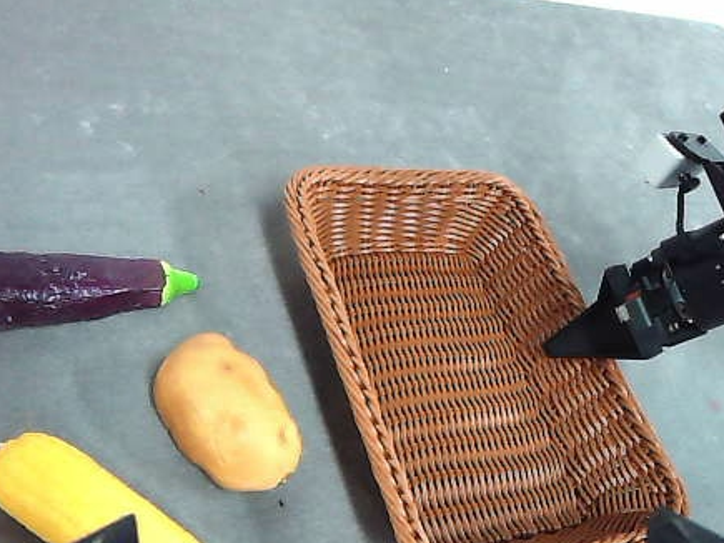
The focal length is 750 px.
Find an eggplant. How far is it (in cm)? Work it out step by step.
Location: (15, 292)
Edges: (33, 254), (33, 327)
Apparent span = 327 - 254 = 73 px
Physical span ~ 4.0 cm
Distance from the camera = focal length * physical span / apparent span = 750 * 4.0 / 73 = 41.1 cm
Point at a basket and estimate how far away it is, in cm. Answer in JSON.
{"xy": [481, 535], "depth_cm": 46.2}
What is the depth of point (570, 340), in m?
0.517
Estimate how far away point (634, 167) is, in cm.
76.1
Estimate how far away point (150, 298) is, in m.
0.455
